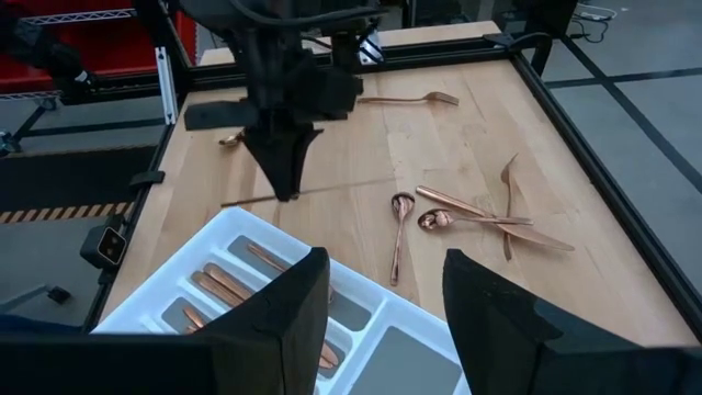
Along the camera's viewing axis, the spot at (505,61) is 78 cm out.
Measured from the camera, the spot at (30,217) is 169 cm away.
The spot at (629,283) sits 44 cm from the camera.
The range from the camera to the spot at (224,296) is 46 cm.
